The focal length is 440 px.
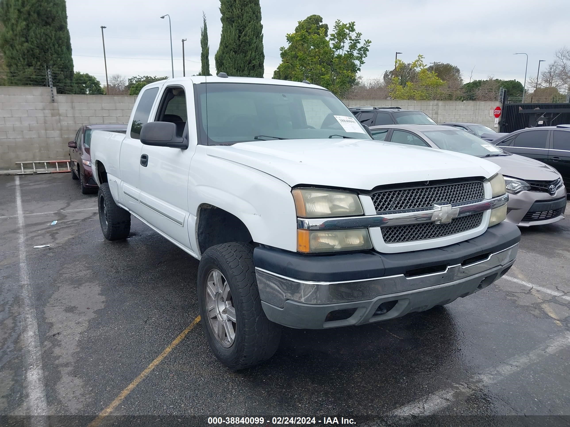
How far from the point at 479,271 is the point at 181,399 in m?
2.00

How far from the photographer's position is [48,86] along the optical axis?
1472cm

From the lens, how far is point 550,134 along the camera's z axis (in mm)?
8984

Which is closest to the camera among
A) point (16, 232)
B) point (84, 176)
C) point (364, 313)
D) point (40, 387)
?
point (364, 313)

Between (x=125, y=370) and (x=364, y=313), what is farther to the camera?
(x=125, y=370)

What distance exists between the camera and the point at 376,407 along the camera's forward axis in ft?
8.59

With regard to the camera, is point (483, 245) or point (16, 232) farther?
point (16, 232)

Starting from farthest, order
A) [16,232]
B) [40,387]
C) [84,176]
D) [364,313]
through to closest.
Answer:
[84,176], [16,232], [40,387], [364,313]

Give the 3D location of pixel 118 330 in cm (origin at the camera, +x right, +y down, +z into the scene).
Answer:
(-136, 96, 360)

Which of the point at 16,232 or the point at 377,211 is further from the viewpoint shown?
the point at 16,232

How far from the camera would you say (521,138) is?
9.46 m

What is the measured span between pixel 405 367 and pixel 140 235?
186 inches

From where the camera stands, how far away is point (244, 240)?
11.1 ft

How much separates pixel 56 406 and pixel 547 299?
13.7ft

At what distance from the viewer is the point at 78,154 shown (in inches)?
418

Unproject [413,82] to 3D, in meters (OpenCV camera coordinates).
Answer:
(10.20, -10.41, 34.97)

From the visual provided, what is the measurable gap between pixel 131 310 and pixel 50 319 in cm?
67

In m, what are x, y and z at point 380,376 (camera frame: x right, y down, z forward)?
(0.64, 1.09, 2.95)

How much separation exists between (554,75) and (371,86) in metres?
16.1

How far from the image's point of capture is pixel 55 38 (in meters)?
17.8

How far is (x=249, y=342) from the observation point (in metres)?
2.65

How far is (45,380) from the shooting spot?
2.93 meters

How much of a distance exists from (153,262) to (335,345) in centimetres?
285
